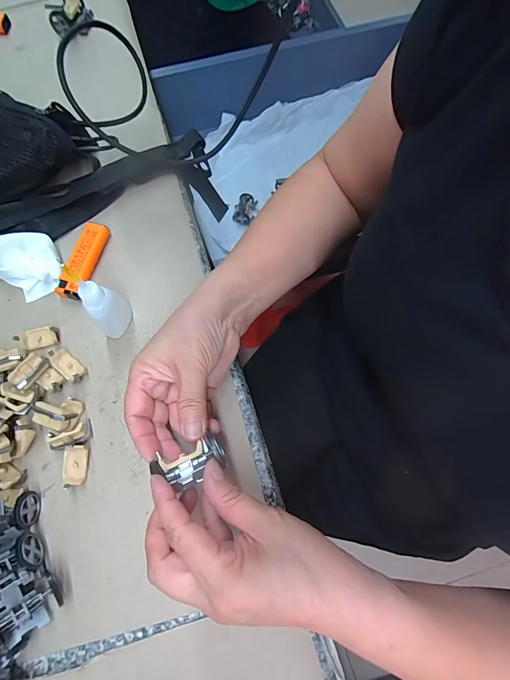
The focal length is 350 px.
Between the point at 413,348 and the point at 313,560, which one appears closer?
the point at 313,560

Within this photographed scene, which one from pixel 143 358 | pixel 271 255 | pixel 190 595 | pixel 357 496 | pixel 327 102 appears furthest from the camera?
pixel 327 102

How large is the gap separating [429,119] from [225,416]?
23.8cm

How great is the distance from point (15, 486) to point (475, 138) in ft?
1.25

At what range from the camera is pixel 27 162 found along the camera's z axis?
0.33m

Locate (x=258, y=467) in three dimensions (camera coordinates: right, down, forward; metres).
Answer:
(0.002, 0.107, 0.284)

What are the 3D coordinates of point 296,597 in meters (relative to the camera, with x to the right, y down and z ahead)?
(0.021, 0.132, 0.170)

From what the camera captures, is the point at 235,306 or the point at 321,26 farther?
the point at 321,26

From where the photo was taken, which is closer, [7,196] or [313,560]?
[313,560]

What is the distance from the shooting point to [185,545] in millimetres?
176

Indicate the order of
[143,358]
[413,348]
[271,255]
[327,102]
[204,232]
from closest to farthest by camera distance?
[413,348] → [143,358] → [271,255] → [204,232] → [327,102]

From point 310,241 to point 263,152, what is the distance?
0.50 m

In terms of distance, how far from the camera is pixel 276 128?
29.24 inches

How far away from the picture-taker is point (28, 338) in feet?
1.02

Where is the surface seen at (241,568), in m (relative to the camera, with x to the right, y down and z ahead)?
(-0.007, 0.118, 0.171)

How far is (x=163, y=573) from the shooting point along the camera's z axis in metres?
0.18

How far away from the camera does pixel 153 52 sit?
66.1cm

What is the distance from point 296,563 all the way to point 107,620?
0.572 feet

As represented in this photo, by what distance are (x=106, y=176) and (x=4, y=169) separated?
0.295 feet

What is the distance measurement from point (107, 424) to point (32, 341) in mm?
108

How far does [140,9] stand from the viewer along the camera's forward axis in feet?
2.11

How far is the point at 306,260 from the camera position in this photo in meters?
0.33

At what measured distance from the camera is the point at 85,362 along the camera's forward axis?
12.32 inches
